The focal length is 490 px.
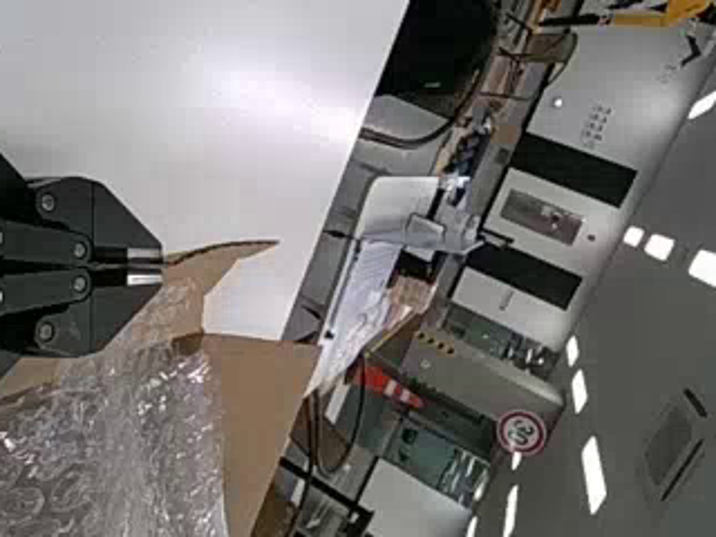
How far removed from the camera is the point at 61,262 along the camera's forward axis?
0.446 ft

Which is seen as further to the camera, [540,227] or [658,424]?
[540,227]

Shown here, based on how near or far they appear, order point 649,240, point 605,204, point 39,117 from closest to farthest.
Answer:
point 39,117 < point 649,240 < point 605,204

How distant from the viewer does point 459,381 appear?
8306 mm

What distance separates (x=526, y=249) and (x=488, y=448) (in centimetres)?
423.7

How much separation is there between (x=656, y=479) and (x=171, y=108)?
459.9cm

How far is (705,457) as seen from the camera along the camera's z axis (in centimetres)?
328.5

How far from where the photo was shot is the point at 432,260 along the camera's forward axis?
1576 millimetres

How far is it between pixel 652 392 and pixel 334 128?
5221 mm

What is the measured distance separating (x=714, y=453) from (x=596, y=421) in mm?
2720

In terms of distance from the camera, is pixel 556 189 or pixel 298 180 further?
pixel 556 189

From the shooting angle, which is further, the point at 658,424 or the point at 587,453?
the point at 587,453

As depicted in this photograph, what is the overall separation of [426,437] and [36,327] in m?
10.982

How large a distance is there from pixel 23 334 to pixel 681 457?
4.457 m

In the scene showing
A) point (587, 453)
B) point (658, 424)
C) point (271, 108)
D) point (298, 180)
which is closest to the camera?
point (271, 108)

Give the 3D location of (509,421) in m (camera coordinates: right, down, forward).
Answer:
(1.490, 1.515, 4.779)

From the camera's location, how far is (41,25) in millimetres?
223

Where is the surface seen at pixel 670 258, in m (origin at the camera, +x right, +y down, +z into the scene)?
(3.874, -0.127, 5.983)

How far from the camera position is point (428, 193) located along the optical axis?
152.4 centimetres

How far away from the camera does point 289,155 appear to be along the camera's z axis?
0.461 m

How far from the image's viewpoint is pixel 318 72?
0.443 m

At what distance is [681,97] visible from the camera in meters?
8.200

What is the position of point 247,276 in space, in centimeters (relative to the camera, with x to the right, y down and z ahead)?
(-11.1, 0.8, 48.4)
